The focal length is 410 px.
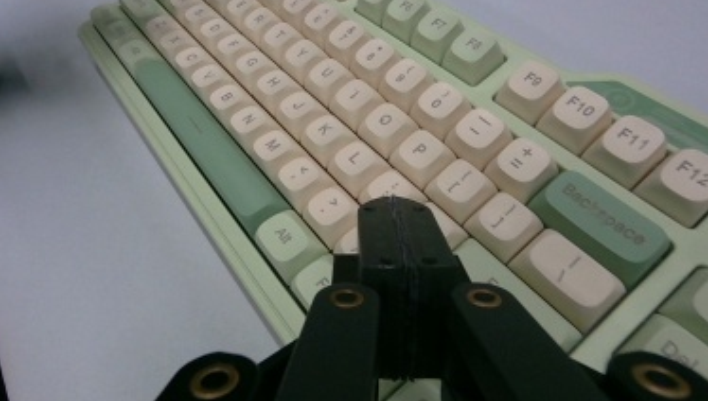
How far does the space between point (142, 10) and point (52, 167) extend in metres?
0.099

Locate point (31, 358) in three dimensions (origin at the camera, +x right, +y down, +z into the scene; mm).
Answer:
(-128, 63, 162)

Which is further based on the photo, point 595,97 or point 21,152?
point 21,152

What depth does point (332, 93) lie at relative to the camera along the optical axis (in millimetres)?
173

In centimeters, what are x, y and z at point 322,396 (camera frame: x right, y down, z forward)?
(-0.4, 2.3, 4.7)

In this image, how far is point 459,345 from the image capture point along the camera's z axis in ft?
0.202

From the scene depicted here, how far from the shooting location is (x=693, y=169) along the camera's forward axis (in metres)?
0.120

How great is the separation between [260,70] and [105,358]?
134 mm

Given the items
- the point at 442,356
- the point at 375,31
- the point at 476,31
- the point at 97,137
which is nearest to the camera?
the point at 442,356

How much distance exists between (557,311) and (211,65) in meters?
0.175

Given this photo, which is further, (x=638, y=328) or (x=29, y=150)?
(x=29, y=150)

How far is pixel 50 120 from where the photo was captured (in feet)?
0.778

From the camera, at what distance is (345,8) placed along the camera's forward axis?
0.198 m

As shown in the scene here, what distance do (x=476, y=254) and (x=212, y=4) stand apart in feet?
0.624

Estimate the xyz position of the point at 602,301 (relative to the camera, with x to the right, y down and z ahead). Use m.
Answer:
(0.069, 0.028, 0.112)

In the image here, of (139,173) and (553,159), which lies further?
(139,173)

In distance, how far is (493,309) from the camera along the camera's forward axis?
0.063 meters

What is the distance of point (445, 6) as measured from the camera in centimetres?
18.3

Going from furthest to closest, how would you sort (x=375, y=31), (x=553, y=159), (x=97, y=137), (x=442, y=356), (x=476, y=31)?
(x=97, y=137) → (x=375, y=31) → (x=476, y=31) → (x=553, y=159) → (x=442, y=356)

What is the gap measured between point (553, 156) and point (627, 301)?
52 mm

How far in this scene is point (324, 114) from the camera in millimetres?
169

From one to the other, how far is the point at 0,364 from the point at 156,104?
12.4 cm

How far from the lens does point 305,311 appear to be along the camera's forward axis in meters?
0.131
